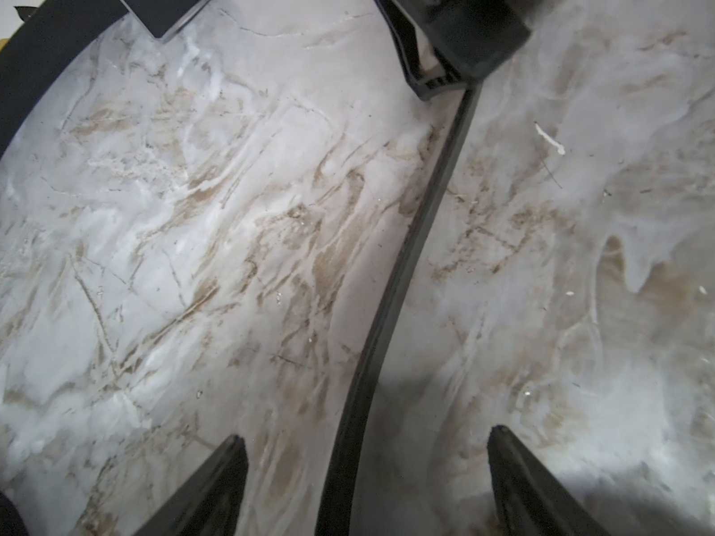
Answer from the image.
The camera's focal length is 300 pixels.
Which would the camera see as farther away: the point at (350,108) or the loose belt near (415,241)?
Of the point at (350,108) and the loose belt near (415,241), the one sitting further away is the point at (350,108).

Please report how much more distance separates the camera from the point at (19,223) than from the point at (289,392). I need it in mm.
The depth offset of the point at (19,223) relative to the point at (289,392) is 106 mm.

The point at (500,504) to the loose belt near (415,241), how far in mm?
The point at (500,504) and the loose belt near (415,241) sit about 94 mm from each other.

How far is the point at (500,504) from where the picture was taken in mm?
The point at (500,504) appears at a camera distance of 87 mm.

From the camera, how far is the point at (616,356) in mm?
The camera is separated from the point at (616,356) by 106 mm.

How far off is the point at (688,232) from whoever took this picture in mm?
The point at (688,232) lies at roughly 110 mm from the camera.

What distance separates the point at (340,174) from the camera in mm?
Looking through the camera, the point at (340,174) is about 161 mm away.

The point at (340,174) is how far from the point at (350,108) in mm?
The distance from the point at (350,108) to the point at (340,174) is 38 mm.

